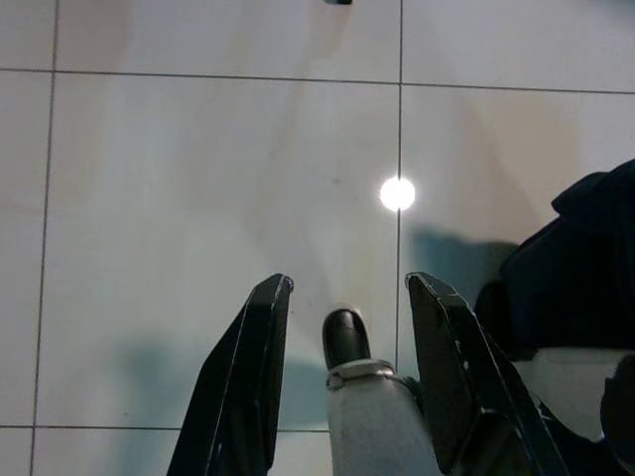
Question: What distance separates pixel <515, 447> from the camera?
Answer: Approximately 6.4 centimetres.

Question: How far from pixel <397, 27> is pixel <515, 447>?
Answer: Roughly 70.2 centimetres.

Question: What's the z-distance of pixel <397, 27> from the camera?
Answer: Close to 64.9 centimetres.

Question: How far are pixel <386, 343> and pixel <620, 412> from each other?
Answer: About 35.0 centimetres, straight-line.

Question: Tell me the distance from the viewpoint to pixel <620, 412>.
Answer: It's roughly 32.0 centimetres from the lens.

